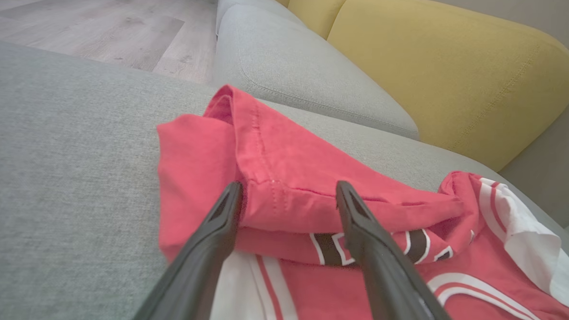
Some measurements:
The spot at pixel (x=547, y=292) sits 174 mm from the camera.
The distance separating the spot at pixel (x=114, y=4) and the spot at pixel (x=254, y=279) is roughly 2267 mm.
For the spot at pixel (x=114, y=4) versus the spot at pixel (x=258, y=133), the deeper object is the spot at pixel (x=114, y=4).
